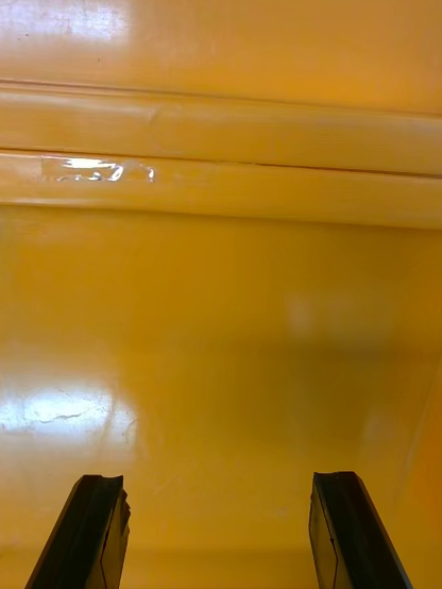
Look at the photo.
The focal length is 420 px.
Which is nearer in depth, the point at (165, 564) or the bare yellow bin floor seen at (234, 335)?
bare yellow bin floor seen at (234, 335)

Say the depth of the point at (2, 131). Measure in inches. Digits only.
4.7

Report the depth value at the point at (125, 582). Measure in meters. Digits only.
0.276

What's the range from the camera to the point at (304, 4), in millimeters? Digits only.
156

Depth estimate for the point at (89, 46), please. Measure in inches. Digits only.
6.2

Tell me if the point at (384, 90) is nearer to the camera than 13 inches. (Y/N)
Y

